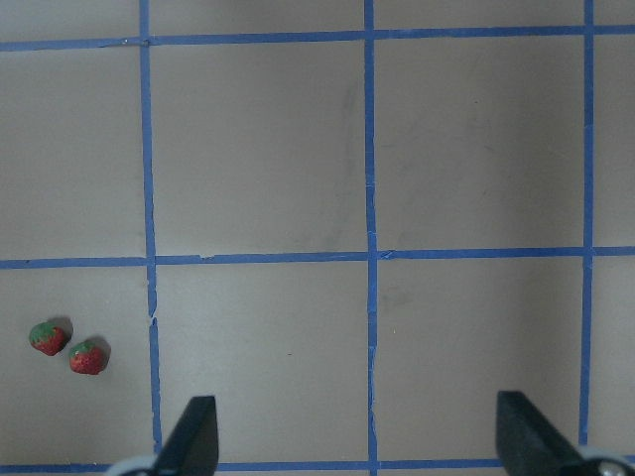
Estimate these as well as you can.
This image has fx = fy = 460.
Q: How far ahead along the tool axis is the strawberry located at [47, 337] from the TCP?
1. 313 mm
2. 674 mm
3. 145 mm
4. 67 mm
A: 1
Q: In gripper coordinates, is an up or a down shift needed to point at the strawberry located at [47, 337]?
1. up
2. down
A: 2
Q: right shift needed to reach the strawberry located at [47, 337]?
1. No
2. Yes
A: 1
